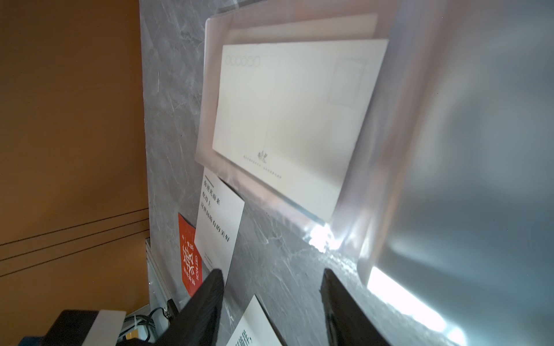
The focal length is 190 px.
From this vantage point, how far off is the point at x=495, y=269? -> The depth is 7.1 cm.
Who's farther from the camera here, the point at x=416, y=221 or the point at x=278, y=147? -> It's the point at x=278, y=147.
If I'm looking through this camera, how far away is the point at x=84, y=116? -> 40.9 cm.
